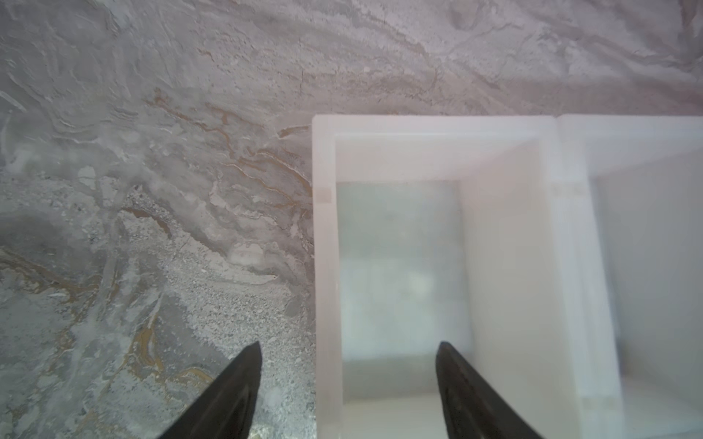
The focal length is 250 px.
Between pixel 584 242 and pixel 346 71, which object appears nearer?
pixel 584 242

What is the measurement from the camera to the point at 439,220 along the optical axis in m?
0.189

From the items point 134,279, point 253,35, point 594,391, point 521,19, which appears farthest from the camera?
point 521,19

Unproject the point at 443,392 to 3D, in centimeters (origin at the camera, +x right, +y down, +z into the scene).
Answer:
(3.4, 5.9, 8.8)

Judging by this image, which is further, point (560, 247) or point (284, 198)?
point (284, 198)

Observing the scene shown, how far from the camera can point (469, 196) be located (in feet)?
0.599

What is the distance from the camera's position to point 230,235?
0.585ft

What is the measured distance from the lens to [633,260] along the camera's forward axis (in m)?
0.186

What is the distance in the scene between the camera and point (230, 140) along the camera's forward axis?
18.7cm

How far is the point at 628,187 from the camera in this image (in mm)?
189

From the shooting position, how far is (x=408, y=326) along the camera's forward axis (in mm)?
178

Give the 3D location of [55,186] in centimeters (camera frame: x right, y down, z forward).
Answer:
(-20.5, -1.9, 17.3)

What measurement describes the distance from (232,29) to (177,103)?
0.233 feet

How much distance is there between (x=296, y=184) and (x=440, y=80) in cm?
14.6

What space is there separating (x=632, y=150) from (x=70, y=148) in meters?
0.366

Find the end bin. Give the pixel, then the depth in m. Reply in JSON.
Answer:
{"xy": [323, 266], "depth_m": 0.104}

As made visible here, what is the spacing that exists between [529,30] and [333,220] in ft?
0.845

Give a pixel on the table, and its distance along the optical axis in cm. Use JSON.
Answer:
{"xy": [152, 190], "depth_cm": 17.8}

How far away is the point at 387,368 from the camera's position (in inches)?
6.84
